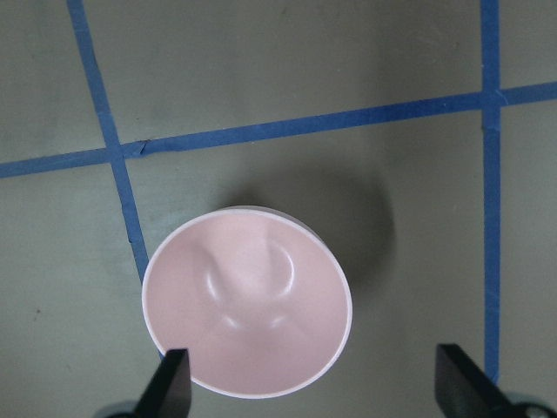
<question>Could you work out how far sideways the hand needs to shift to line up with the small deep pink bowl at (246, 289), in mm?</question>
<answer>Close to 36 millimetres left.</answer>
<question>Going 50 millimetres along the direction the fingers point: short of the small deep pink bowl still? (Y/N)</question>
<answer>Y</answer>
